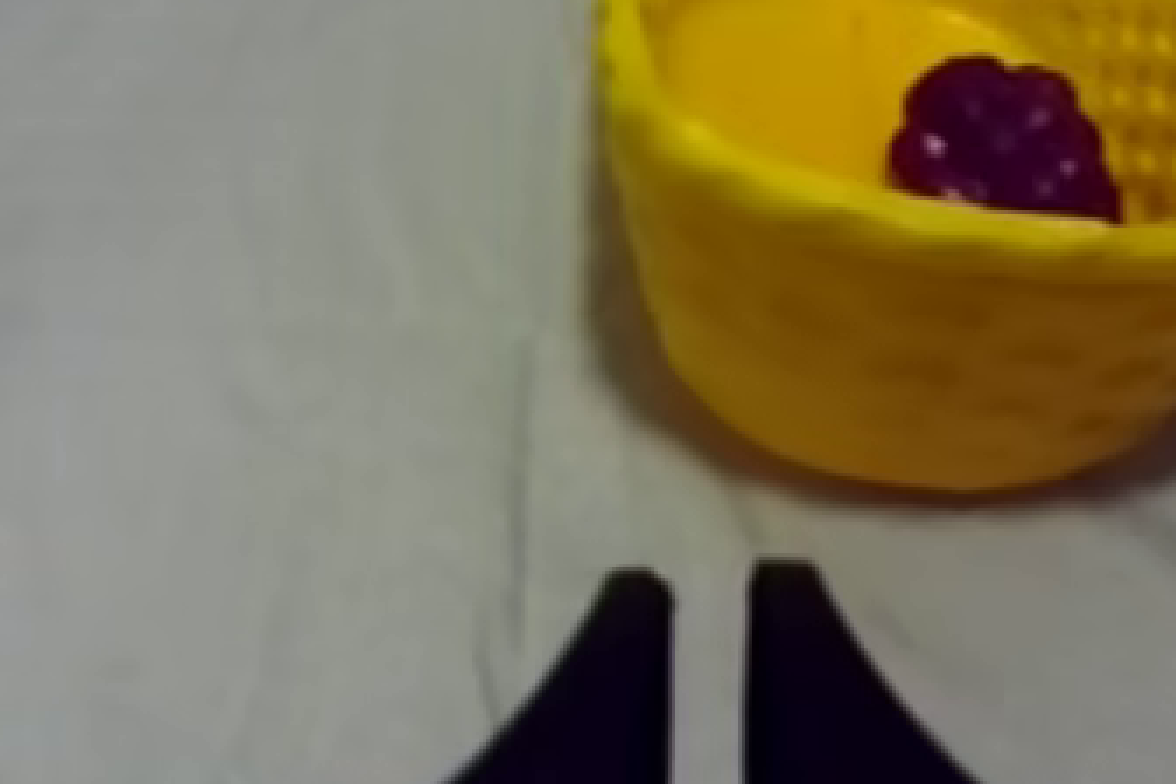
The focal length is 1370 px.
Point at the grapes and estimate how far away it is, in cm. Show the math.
Location: (1009, 138)
Endpoints: (905, 118), (1102, 151)
Size in pixels = sqrt((1102 - 905)^2 + (151 - 118)^2) = 200 px
Actual size ≈ 5.1 cm
Depth = focal length * actual size / size in pixels = 1370 * 5.1 / 200 = 34.9 cm
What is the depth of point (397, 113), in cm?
37.9
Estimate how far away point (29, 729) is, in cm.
24.8
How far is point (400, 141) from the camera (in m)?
0.372
